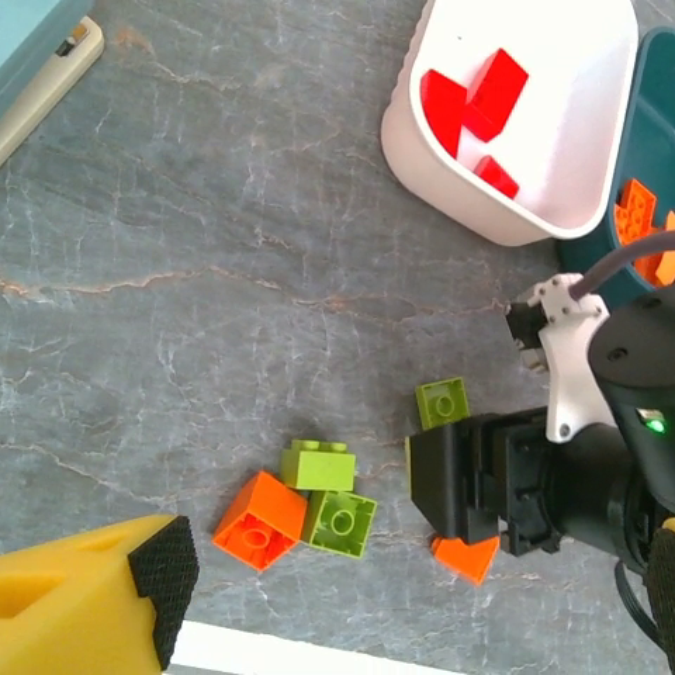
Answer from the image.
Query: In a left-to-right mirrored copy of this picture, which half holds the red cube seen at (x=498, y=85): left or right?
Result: Left.
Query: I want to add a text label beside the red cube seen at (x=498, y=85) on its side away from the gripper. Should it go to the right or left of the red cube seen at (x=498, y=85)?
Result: Right.
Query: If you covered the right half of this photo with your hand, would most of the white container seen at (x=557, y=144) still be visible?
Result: No.
